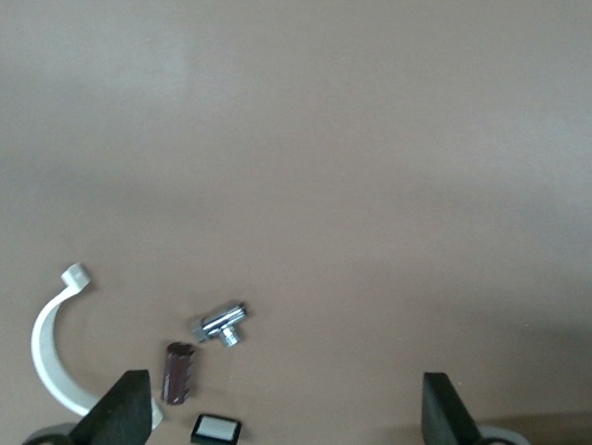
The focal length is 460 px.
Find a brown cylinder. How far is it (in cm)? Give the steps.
Position in the image: (177, 373)
Edges: (173, 405), (182, 343)
Size in the image = √((182 − 173)² + (405 − 343)²) = 63 px
Physical size ≈ 6.7 cm
Distance = focal length × physical size / size in the image = 460 × 6.7 / 63 = 48.9 cm
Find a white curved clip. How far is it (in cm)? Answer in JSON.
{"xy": [51, 350], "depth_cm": 51.0}
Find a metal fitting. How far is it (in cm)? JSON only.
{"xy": [222, 324], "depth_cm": 48.4}
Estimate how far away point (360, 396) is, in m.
0.512
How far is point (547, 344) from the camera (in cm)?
49.1
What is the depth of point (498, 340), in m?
0.492
